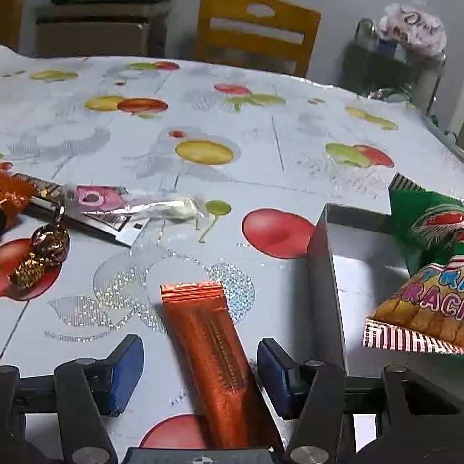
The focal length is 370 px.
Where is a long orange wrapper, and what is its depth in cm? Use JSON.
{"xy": [194, 308], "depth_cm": 16.7}
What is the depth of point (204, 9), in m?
1.077
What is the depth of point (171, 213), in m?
0.250
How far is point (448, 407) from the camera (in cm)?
6.7
